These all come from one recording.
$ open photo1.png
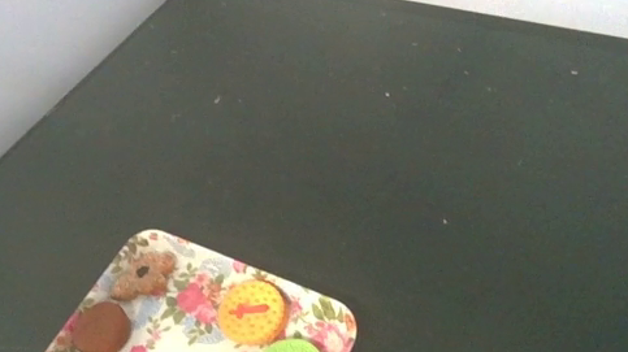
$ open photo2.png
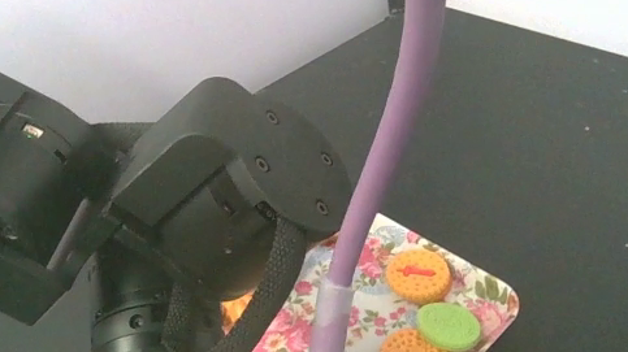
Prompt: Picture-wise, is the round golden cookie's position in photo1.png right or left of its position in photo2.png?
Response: left

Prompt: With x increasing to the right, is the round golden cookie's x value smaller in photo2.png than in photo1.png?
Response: no

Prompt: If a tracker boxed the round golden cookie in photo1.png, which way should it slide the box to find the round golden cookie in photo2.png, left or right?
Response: right

